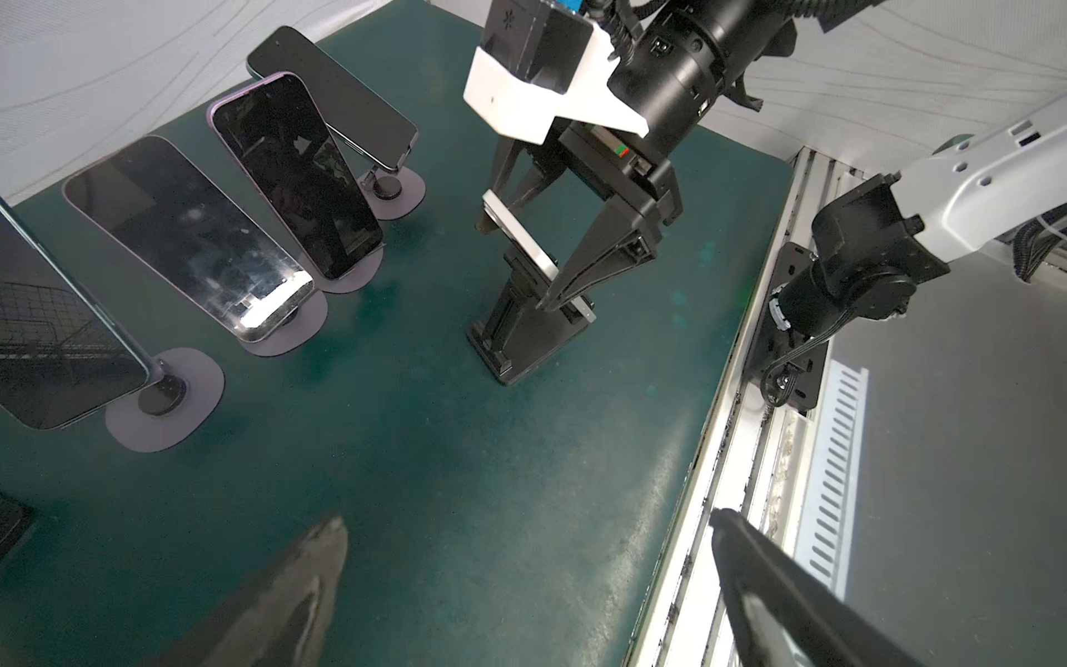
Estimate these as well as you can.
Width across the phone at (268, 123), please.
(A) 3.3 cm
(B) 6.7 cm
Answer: (B)
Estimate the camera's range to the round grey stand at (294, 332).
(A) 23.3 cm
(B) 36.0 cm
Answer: (B)
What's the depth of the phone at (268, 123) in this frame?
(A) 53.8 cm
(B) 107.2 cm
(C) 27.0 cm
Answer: (C)
